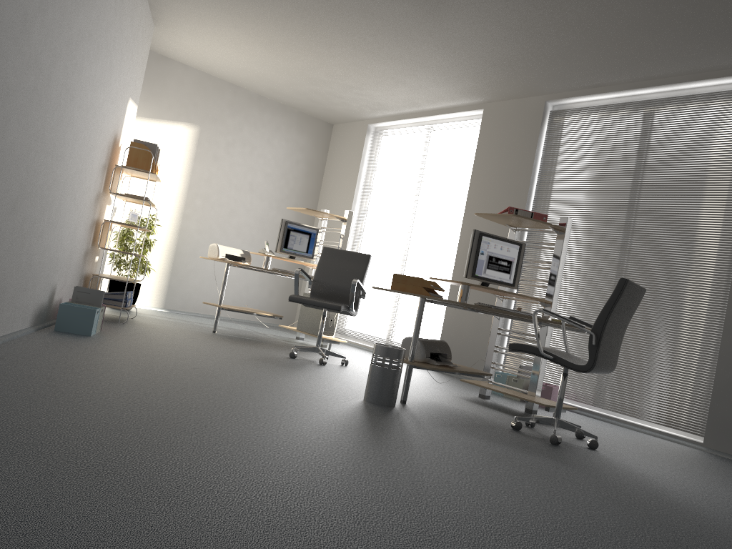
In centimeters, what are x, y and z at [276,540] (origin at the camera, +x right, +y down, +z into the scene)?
(-23, 68, 162)

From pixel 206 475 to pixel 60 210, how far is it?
3054 mm

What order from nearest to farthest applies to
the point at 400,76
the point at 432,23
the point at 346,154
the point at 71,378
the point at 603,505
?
the point at 603,505, the point at 71,378, the point at 432,23, the point at 400,76, the point at 346,154

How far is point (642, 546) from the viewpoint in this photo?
215 cm

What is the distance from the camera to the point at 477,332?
6537 mm

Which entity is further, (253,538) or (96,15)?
(96,15)

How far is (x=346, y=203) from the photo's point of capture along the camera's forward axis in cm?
860

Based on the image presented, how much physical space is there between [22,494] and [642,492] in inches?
102

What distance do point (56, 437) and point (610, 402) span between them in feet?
15.0

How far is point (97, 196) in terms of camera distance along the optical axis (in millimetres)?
5498

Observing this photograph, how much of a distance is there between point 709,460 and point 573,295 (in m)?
1.93

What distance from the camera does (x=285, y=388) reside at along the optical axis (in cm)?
391

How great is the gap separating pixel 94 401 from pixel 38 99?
1799mm

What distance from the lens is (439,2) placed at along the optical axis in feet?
16.1

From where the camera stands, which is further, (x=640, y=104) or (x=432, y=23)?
(x=640, y=104)

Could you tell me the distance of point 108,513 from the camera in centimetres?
158

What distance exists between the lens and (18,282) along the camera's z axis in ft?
12.3

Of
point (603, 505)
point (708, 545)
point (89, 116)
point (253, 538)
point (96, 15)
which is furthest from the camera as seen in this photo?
point (89, 116)

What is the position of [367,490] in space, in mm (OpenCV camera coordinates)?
(6, 743, 2178)

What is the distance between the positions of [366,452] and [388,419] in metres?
0.87

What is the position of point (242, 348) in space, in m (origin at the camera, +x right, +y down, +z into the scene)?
(-1.08, 0.65, 5.54)

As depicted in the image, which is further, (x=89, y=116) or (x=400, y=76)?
(x=400, y=76)

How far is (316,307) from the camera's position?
5802mm
